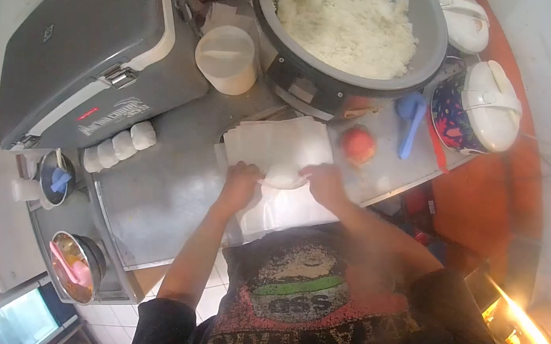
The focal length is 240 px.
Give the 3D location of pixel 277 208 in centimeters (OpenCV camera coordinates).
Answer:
(0.5, 9.7, 63.1)

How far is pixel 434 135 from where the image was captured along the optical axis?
64.4cm

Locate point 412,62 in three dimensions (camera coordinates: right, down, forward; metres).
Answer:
(0.291, -0.232, 0.412)

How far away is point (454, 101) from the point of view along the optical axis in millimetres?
493

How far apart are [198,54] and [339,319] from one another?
0.546m

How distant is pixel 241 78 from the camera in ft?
1.718

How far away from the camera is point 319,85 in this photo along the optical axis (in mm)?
331

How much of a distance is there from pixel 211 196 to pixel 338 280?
0.440 metres

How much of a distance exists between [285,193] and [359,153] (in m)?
0.223

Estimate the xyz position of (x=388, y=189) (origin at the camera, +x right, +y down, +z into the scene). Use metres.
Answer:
(0.327, 0.053, 0.642)

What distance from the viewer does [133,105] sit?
452 millimetres

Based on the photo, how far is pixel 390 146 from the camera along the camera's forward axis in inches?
25.28

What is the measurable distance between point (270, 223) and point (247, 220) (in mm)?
61

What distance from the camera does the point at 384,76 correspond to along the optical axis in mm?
420

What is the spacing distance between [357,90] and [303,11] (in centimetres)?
26.4

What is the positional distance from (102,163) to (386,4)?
2.925 ft

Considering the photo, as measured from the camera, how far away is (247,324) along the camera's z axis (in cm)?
23.5

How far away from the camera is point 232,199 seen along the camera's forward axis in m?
0.527
